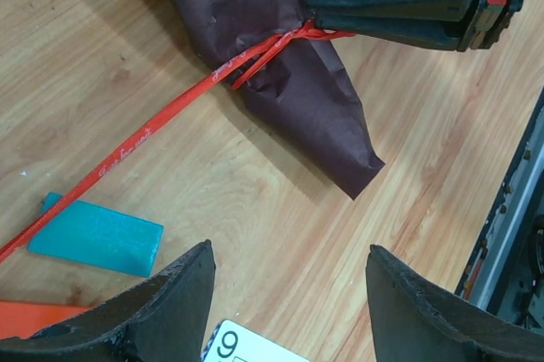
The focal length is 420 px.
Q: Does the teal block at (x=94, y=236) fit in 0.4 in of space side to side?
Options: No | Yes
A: No
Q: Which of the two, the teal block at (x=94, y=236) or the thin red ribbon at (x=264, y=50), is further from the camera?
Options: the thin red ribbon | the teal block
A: the thin red ribbon
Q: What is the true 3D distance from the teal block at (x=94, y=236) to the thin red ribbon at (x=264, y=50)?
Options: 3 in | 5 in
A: 5 in
